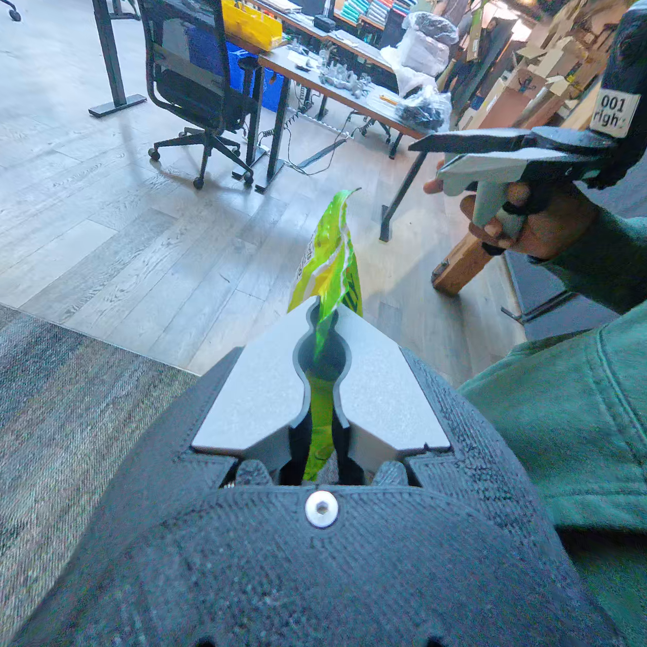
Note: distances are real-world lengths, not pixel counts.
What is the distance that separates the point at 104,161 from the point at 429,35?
3346 mm

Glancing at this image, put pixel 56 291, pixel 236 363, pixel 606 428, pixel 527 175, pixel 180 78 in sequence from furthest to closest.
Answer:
pixel 180 78
pixel 56 291
pixel 527 175
pixel 606 428
pixel 236 363

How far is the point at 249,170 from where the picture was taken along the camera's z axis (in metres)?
2.030

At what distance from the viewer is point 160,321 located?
1230 millimetres

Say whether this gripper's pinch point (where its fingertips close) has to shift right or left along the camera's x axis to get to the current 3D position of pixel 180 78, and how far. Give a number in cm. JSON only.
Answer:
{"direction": "left", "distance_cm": 81.7}

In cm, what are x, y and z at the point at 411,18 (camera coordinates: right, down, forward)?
(89.9, -309.9, 276.0)

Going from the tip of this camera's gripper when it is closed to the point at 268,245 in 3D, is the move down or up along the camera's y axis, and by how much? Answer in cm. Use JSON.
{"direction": "up", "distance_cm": 49.3}

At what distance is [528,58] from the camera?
4784mm

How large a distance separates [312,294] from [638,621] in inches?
8.02

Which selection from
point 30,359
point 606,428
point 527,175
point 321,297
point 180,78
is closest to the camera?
point 321,297

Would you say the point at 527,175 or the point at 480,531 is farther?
the point at 527,175

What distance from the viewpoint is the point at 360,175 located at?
9.409ft

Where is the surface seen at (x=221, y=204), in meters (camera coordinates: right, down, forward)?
(-0.696, -0.816, 1.854)

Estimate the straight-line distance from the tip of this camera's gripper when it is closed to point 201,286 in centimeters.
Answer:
142.0

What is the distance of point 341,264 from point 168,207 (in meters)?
1.952

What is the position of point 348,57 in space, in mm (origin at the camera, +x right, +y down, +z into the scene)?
(285, -2978, 3038)

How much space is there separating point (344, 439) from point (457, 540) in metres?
0.032

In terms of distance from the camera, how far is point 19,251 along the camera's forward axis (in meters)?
1.203

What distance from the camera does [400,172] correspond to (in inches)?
130.82

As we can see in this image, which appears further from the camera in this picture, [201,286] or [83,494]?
[201,286]

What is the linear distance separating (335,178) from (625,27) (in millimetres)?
2732

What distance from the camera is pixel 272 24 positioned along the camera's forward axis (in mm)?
1531

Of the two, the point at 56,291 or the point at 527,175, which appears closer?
the point at 527,175

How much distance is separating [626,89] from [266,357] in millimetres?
341

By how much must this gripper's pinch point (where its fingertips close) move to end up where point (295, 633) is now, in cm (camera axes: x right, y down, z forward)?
(-0.4, 5.7, -11.5)

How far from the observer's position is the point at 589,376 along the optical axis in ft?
0.578

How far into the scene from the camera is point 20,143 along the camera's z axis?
5.177ft
